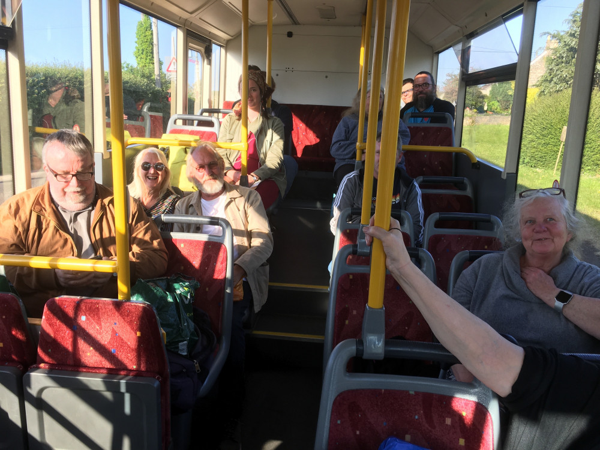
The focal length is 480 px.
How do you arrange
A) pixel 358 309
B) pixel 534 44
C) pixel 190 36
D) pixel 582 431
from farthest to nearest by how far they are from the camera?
pixel 190 36
pixel 534 44
pixel 358 309
pixel 582 431

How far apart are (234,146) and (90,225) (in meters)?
1.36

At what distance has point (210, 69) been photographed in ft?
25.1

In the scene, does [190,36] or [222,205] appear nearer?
[222,205]

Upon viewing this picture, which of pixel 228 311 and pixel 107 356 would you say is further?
pixel 228 311

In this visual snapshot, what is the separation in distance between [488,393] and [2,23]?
2079 mm

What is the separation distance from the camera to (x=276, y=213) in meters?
4.87

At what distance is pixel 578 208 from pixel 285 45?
6210mm

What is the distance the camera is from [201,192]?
302cm

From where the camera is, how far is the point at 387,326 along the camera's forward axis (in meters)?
2.33

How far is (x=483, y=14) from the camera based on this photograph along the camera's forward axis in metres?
4.71

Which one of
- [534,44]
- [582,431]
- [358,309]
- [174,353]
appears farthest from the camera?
[534,44]

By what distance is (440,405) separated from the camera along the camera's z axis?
1277mm

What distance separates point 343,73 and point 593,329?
7.03 m

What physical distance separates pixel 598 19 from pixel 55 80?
3690 millimetres

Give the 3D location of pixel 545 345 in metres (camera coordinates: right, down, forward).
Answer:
(0.89, 0.44, 1.73)

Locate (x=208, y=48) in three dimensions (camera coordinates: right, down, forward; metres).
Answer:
(-1.43, -2.76, 7.45)

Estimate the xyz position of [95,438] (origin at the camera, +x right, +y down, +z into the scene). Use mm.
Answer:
(-683, 713, 1592)

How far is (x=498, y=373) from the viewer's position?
111 centimetres

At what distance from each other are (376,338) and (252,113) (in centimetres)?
373

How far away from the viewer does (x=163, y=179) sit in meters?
3.21

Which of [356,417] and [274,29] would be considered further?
[274,29]

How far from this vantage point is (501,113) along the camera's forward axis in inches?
166
